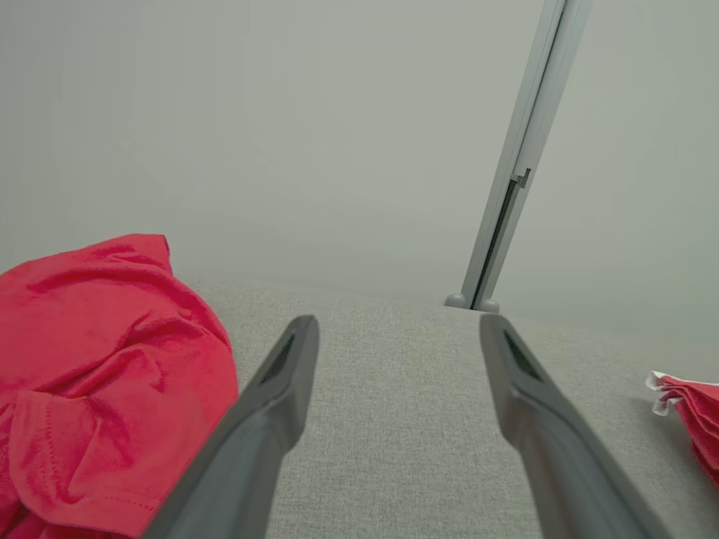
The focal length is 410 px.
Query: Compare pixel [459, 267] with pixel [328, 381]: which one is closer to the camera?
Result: pixel [328, 381]
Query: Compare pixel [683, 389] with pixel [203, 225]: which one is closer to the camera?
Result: pixel [683, 389]
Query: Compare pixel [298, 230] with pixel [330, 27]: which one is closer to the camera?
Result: pixel [330, 27]
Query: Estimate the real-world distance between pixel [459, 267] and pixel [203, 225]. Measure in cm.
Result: 47.1 centimeters
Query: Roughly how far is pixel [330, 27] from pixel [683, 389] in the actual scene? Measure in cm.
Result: 63.7 centimeters
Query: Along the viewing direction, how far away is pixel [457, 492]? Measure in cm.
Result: 22.4 centimeters
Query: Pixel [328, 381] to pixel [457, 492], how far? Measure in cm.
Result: 12.0 centimeters
